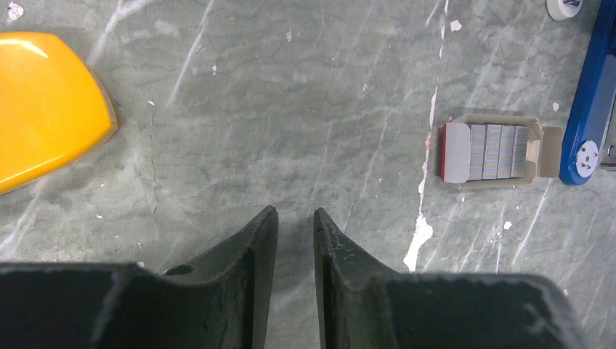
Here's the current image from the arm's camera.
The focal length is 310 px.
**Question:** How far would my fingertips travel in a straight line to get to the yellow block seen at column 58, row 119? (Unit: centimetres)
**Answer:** 9.6 cm.

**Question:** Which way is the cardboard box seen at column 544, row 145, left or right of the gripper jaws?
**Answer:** Right.

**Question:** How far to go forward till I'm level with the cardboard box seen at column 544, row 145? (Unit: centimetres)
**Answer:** 7.0 cm.

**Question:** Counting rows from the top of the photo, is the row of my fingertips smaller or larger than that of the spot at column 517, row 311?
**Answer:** Smaller.

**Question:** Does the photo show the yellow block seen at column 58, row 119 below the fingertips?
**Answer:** No.

